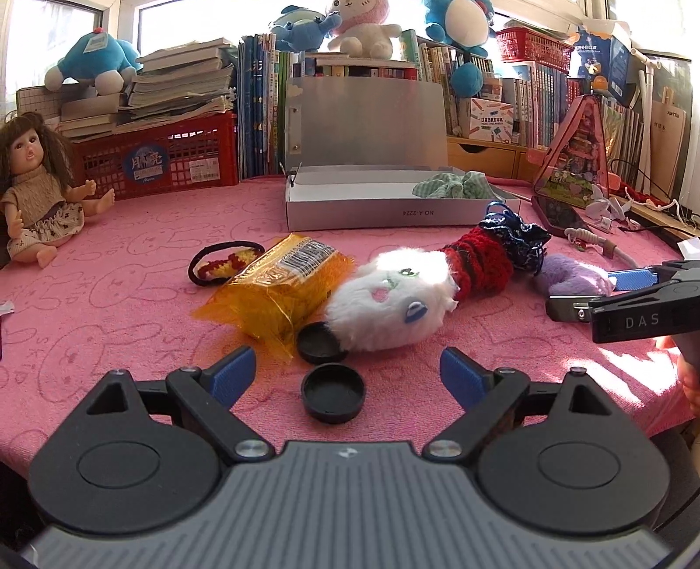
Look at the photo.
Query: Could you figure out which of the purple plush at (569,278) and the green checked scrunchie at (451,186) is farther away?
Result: green checked scrunchie
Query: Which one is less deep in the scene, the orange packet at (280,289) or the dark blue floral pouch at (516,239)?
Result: orange packet
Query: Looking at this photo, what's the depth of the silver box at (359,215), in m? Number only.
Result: 0.364
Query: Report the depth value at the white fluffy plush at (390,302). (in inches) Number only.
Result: 7.0
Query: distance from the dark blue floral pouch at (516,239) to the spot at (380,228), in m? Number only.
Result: 0.173
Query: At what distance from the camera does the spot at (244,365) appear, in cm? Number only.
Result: 12.1
